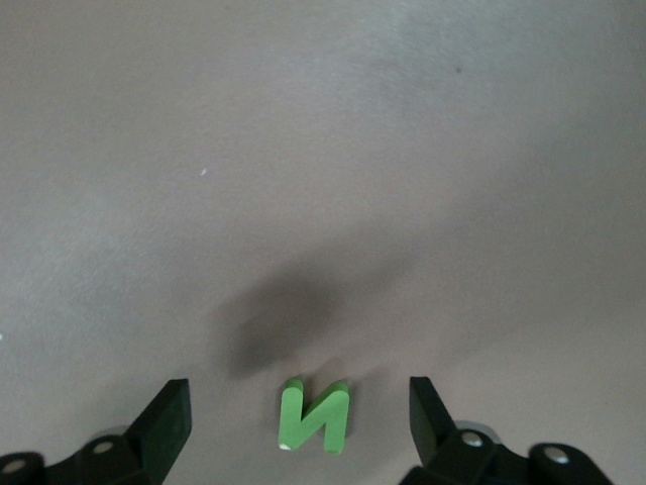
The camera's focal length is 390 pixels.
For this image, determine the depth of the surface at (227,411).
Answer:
0.179m
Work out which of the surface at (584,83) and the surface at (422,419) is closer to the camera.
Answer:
The surface at (422,419)
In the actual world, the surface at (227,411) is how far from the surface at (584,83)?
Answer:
0.209m
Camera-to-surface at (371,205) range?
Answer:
0.164m
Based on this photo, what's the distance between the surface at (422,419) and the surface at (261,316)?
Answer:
0.078m
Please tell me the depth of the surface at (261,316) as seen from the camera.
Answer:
0.171m
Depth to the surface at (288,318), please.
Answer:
0.171m
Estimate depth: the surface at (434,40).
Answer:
0.152m
